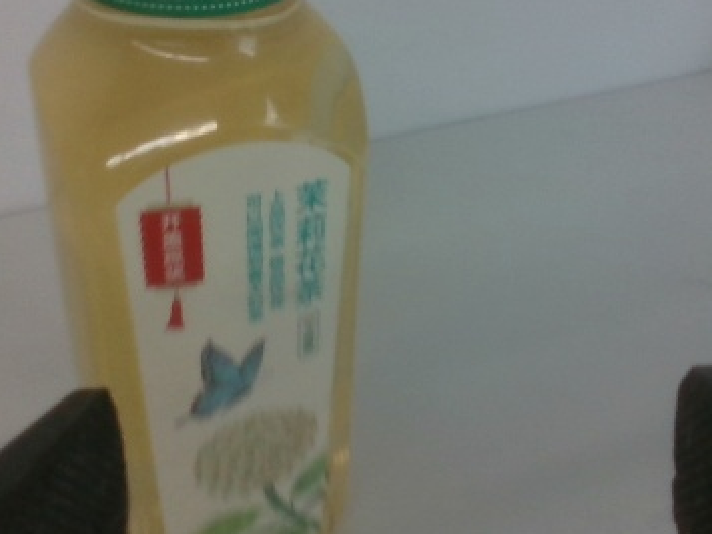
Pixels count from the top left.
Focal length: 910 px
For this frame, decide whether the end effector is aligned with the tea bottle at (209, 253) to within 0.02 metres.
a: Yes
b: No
b
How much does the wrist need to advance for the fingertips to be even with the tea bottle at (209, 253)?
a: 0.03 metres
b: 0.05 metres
b
